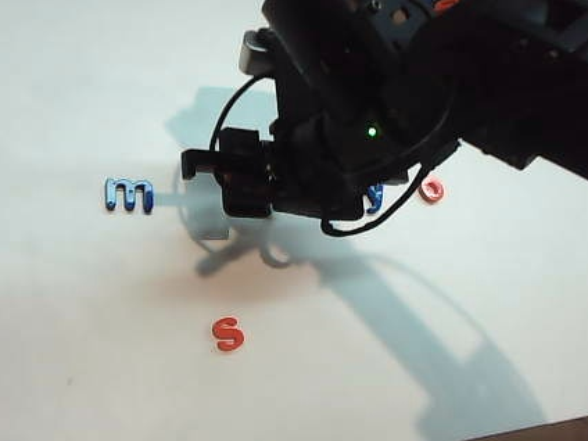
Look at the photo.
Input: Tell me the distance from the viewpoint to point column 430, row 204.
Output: 58.2cm.
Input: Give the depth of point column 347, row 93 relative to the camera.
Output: 30.7cm.
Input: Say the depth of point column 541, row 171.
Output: 65.5cm.
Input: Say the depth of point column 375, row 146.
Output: 31.6cm.
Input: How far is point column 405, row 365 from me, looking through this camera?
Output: 50.8cm.
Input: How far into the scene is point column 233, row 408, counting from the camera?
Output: 44.3cm.
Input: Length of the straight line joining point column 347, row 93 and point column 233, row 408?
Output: 24.7cm.
